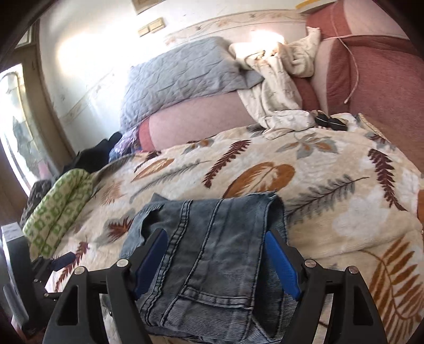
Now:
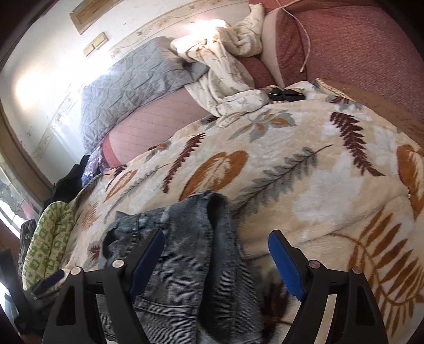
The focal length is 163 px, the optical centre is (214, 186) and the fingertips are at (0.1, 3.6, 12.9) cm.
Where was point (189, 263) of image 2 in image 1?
[242, 257]
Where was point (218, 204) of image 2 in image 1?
[277, 207]
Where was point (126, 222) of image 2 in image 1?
[173, 206]
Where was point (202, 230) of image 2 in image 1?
[256, 228]
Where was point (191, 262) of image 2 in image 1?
[244, 257]
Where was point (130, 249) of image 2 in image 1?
[177, 233]
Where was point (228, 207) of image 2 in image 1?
[285, 212]
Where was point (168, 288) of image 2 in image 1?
[220, 280]
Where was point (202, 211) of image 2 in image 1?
[262, 211]
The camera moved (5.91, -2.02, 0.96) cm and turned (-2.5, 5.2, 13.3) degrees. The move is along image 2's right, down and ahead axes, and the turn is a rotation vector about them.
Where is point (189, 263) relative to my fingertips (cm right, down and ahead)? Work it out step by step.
Match in image 1: (242, 257)
Lens distortion: too large to triangulate
Depth by eye ≈ 16.0 cm
Right of the camera ≈ -2.8 cm
Down from the camera ≈ 8.3 cm
From the fingertips = (right, down, depth) − fingertips = (-2.8, 8.3, 16.0) − (0.1, 3.6, 12.9) = (-2.9, 4.7, 3.1) cm
Between the fingers? no
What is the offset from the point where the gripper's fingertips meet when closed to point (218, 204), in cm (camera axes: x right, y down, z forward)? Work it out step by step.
Match in image 1: (277, 207)
Lens distortion: too large to triangulate
Depth by eye ≈ 18.9 cm
Right of the camera = (x − centre x) × depth ÷ focal length = (218 − 214) × 18.9 ÷ 163 = 0.5 cm
Down from the camera = (y − centre y) × depth ÷ focal length = (204 − 186) × 18.9 ÷ 163 = 2.1 cm
From the fingertips = (right, down, depth) − fingertips = (0.5, 2.1, 18.9) − (0.1, 3.6, 12.9) = (0.4, -1.5, 6.0) cm
Between the fingers? no
